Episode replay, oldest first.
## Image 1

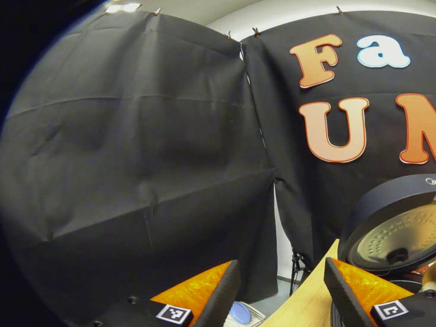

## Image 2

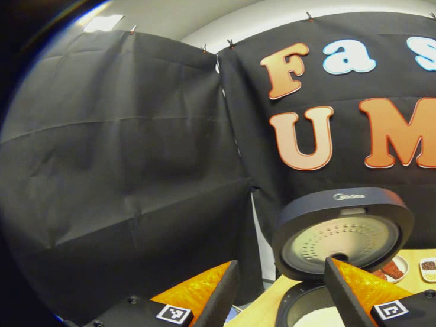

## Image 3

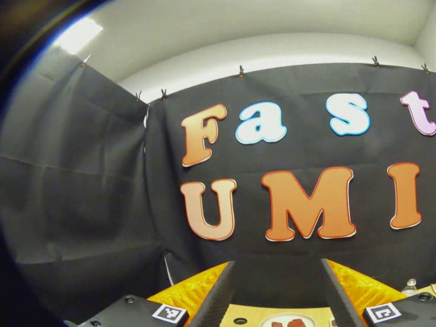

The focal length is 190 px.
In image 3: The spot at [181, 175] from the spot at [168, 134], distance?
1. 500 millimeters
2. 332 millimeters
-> 2
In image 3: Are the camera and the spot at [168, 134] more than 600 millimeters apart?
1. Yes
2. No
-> 1
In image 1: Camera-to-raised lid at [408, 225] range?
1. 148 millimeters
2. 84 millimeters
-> 1
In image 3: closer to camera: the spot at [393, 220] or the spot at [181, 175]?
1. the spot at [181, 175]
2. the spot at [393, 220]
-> 2
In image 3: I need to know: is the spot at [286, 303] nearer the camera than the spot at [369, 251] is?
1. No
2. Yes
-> 1
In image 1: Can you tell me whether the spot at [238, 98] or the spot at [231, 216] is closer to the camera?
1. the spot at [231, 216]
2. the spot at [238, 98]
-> 1
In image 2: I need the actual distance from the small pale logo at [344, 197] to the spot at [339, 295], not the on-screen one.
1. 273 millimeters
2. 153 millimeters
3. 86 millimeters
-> 2
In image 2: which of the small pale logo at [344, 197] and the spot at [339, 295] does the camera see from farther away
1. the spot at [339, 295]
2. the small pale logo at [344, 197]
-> 2
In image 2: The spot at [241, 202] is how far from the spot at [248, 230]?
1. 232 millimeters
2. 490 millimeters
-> 1
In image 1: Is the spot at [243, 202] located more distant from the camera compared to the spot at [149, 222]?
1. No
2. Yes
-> 2
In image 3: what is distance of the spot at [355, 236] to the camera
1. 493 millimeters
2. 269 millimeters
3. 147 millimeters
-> 1
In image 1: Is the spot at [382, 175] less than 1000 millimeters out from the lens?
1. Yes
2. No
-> 1
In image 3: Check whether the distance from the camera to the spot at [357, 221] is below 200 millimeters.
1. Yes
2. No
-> 2
